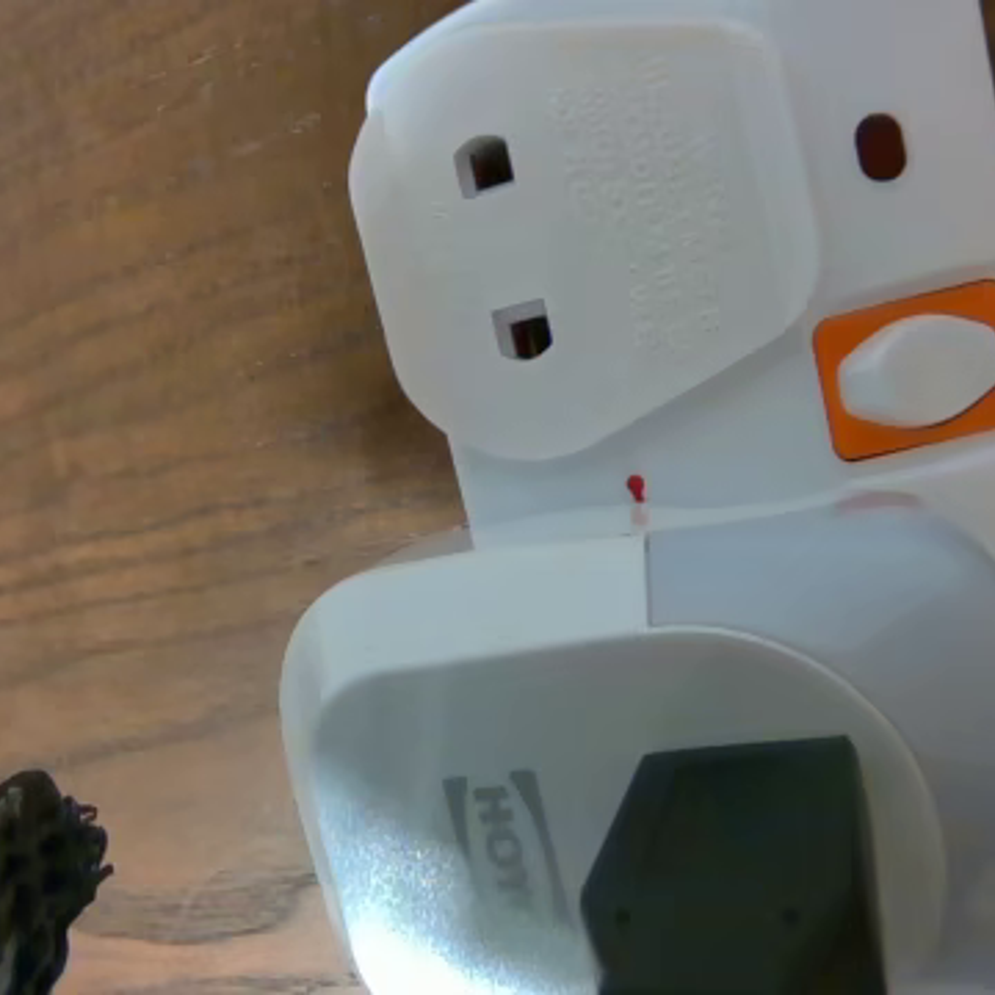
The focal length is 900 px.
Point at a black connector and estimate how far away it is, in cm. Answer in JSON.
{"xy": [728, 894], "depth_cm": 5.0}
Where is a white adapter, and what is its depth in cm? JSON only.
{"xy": [684, 197], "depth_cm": 9.2}
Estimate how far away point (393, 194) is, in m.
0.099
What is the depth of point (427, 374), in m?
0.102
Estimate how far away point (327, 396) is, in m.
0.138
